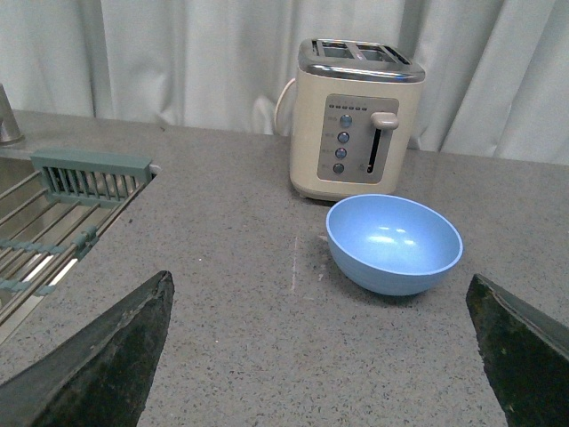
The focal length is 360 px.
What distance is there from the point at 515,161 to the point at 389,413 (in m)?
0.615

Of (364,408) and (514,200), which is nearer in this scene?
(364,408)

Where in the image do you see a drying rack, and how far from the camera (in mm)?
(62, 205), 610 mm

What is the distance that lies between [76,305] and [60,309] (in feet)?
0.046

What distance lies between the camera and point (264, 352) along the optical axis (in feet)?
0.971

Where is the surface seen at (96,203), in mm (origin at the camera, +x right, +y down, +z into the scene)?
(-322, -26, 606)

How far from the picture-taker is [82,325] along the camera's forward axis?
0.311 meters

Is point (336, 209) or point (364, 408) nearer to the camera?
point (364, 408)

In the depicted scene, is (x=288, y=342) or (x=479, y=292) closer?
(x=479, y=292)

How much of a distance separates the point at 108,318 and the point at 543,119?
78.1 cm

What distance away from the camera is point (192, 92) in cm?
68.7

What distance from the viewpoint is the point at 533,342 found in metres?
0.074

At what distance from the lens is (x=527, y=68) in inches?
22.99

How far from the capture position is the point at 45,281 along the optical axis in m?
0.405

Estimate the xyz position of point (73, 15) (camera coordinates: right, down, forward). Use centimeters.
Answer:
(-38.2, -36.8, 63.7)

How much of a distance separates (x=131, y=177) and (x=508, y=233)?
56.9 cm

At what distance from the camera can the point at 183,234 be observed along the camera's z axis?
1.395 ft

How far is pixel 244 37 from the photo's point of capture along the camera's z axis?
62.5cm
